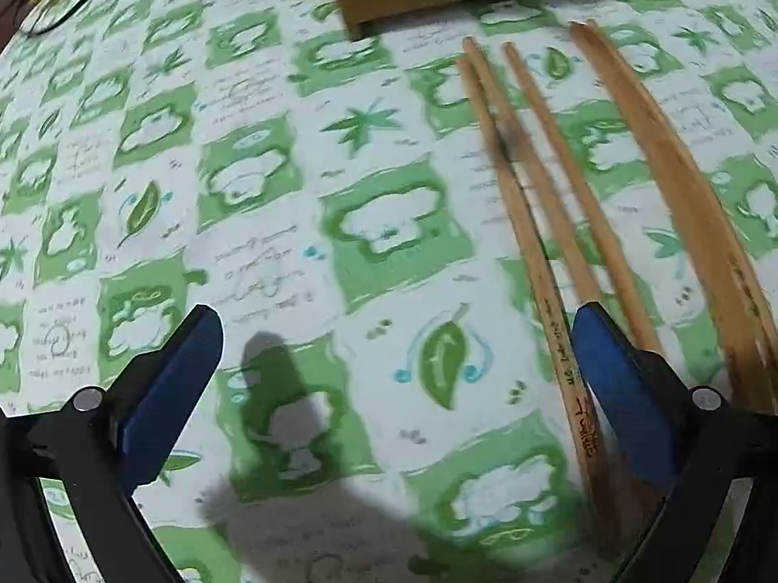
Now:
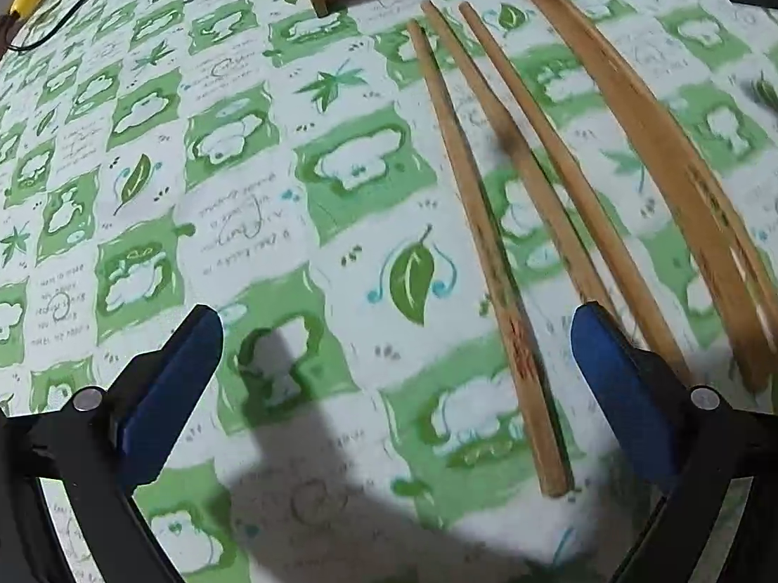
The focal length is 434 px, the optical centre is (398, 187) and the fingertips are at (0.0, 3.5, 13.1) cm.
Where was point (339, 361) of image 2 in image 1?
[362, 441]
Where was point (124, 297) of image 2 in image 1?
[128, 343]
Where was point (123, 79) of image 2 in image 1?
[134, 87]
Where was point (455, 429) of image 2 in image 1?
[475, 515]
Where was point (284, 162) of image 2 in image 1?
[307, 212]
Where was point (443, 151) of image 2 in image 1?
[481, 217]
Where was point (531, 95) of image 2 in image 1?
[575, 159]
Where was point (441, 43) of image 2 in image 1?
[482, 88]
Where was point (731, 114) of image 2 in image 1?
[770, 192]
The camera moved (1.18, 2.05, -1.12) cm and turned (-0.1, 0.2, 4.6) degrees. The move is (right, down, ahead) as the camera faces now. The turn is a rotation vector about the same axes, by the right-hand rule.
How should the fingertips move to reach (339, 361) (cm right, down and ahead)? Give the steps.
Same point in image 1: (362, 441)
Lens distortion: too large to triangulate
Depth ≈ 11.5 cm
Right of the camera ≈ -1.7 cm
Down from the camera ≈ 4.9 cm
Offset = (right, down, depth) - fingertips = (-1.7, 4.9, 11.5) - (0.0, 3.5, 13.1) = (-1.7, 1.4, -1.6) cm
Is that point where the fingertips would close? yes
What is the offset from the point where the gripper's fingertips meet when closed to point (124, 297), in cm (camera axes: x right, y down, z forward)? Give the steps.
Same point in image 1: (128, 343)
Lens distortion: too large to triangulate
Depth ≈ 13.4 cm
Right of the camera ≈ -10.2 cm
Down from the camera ≈ 4.1 cm
Offset = (right, down, depth) - fingertips = (-10.2, 4.1, 13.4) - (0.0, 3.5, 13.1) = (-10.2, 0.6, 0.3) cm
Is that point where the fingertips would close? no
